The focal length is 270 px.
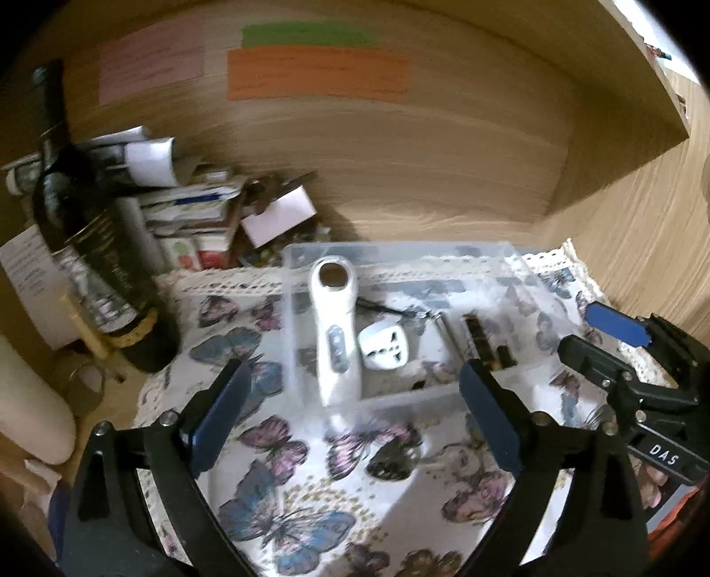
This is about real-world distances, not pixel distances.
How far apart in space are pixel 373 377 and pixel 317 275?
0.338 feet

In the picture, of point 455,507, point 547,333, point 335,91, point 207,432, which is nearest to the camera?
point 207,432

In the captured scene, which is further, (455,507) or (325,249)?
(325,249)

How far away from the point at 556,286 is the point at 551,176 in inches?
7.66

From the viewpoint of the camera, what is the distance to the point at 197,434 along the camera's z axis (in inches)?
2.46

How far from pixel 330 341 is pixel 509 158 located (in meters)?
0.367

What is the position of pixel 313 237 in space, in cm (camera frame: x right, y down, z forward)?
(-4.7, -5.6, 30.3)

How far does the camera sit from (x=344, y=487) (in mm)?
161

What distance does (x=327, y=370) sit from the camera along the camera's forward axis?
0.683 feet

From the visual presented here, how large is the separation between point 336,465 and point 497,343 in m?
0.213

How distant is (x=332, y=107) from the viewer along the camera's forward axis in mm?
258

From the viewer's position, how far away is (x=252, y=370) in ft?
0.727

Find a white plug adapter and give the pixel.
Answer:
[383,348]

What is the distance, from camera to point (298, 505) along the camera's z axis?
14.6 cm

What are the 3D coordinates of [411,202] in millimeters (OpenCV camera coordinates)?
(79, -119, 364)

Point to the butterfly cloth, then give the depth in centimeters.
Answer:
(311,488), 15.8 centimeters

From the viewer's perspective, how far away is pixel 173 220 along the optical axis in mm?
186

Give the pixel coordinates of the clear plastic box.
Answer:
(400, 252)

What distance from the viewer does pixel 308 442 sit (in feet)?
0.603

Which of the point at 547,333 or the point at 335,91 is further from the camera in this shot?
the point at 547,333
